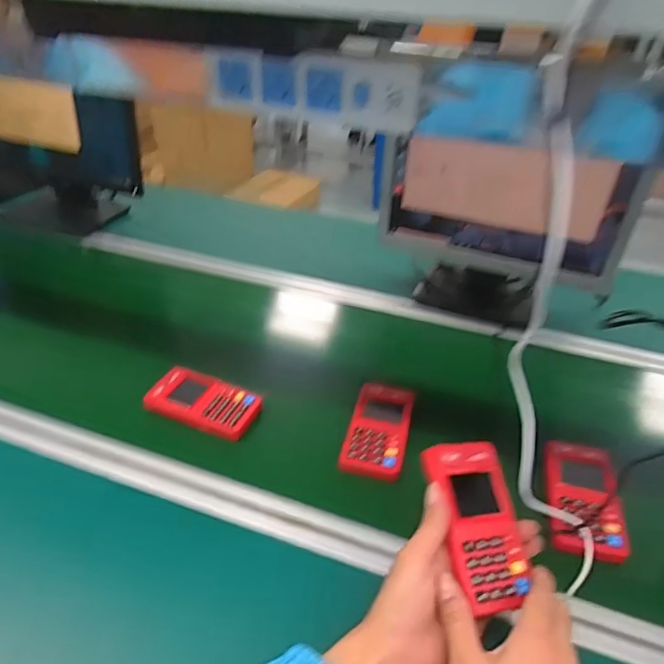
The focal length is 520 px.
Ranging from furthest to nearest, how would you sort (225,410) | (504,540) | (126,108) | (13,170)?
(13,170), (126,108), (225,410), (504,540)

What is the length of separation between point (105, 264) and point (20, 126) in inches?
13.28

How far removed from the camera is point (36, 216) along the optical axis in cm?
111.6

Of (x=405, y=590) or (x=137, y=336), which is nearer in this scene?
(x=405, y=590)

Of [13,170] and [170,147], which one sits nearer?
[13,170]

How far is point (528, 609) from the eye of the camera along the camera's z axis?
0.39 meters

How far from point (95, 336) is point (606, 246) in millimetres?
1219

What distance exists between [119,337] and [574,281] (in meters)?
1.05

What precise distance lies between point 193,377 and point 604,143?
0.60 metres

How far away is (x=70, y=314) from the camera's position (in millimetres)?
1376

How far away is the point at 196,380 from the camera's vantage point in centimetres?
67.5

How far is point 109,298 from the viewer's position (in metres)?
1.26

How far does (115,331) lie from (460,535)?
3.640ft

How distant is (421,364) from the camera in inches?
45.31

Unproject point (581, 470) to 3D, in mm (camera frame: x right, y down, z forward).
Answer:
(273, 151, 565)

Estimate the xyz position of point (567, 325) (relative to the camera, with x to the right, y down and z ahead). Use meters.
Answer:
(0.466, -0.014, 1.023)

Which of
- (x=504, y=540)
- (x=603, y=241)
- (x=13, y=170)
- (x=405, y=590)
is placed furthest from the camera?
(x=13, y=170)

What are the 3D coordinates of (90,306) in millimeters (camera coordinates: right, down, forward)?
(-614, -65, 1315)

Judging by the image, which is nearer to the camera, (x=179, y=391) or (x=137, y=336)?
(x=179, y=391)

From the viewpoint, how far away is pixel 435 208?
0.80 metres

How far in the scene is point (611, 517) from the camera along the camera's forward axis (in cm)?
53.0

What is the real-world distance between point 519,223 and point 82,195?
86.2 cm

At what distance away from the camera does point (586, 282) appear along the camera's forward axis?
0.78 metres
